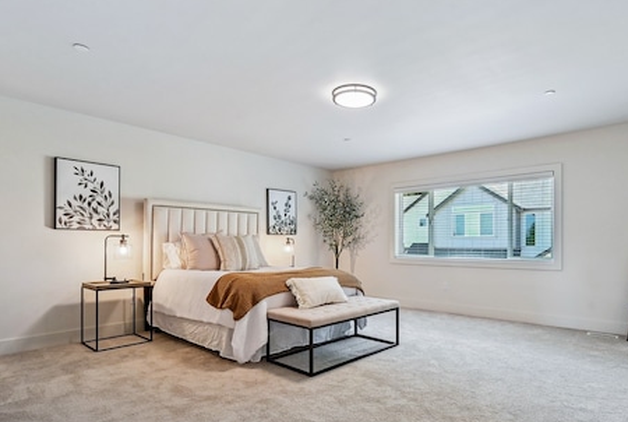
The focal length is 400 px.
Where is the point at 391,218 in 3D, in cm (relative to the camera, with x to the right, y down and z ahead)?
(129, 14, 640)

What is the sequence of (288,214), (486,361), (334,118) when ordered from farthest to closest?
(288,214), (334,118), (486,361)

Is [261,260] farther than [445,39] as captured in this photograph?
Yes

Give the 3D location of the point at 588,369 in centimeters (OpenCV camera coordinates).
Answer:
(225, 129, 293)

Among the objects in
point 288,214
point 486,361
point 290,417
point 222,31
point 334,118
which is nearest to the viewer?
point 290,417

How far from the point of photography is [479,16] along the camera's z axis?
2.36m

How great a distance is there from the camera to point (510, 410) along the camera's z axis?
226 cm

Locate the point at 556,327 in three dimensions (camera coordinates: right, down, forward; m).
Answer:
(2.93, 1.41, 4.41)

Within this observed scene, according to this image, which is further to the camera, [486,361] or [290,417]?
[486,361]

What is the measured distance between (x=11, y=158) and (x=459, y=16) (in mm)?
4103

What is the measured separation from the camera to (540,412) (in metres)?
2.20

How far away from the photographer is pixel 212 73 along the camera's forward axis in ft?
11.0

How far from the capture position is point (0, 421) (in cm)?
241

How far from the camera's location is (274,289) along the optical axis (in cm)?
352

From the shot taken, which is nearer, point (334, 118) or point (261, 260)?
point (334, 118)

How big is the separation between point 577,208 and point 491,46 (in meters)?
2.83

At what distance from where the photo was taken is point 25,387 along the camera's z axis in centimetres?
296

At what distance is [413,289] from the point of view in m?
6.01

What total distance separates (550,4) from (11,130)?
4563 millimetres

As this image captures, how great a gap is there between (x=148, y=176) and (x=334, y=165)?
2.95 metres

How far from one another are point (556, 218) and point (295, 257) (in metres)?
3.85

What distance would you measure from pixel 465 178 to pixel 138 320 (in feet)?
15.1

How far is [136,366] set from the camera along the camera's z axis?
3.39 metres
